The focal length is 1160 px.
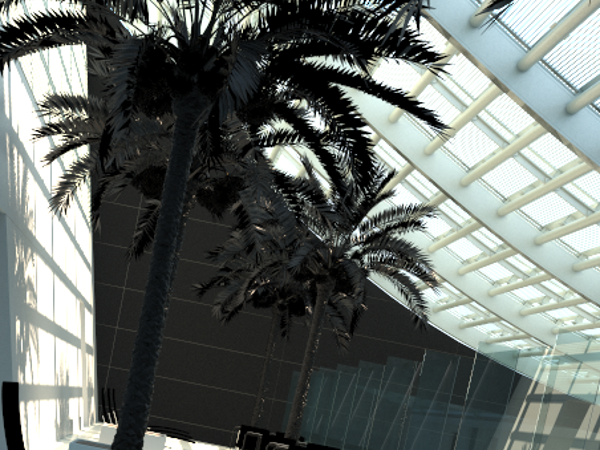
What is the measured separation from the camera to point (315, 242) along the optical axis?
79.7ft

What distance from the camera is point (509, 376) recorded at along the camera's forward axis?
1447 cm

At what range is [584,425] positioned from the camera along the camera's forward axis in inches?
457

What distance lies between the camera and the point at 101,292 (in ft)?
119

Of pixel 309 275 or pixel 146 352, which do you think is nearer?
pixel 146 352

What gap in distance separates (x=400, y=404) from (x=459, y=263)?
36.9 feet

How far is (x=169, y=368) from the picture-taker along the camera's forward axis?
1422 inches

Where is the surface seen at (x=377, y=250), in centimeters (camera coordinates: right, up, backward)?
(169, -58, -2641)

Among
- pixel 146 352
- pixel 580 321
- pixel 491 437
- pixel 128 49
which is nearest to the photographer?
pixel 128 49

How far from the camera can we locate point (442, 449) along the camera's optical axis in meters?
16.9

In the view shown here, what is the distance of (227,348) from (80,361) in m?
8.46

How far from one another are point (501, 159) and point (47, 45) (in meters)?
11.3

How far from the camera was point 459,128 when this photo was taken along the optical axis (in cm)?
2242

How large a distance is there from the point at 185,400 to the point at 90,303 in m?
4.47

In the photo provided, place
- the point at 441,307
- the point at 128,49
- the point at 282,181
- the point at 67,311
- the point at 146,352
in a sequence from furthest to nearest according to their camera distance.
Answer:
the point at 441,307
the point at 67,311
the point at 282,181
the point at 146,352
the point at 128,49

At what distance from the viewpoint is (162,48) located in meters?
11.6

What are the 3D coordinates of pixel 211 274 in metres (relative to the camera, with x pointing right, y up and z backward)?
(-2.71, -1.46, -36.68)

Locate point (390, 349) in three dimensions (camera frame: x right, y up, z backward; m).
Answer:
(2.87, -3.84, -37.00)

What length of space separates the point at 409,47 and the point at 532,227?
43.7 feet

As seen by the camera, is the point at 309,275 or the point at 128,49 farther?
the point at 309,275

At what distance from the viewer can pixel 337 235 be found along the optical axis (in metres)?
24.7

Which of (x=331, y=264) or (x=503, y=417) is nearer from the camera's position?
(x=503, y=417)

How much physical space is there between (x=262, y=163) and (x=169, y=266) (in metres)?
4.82
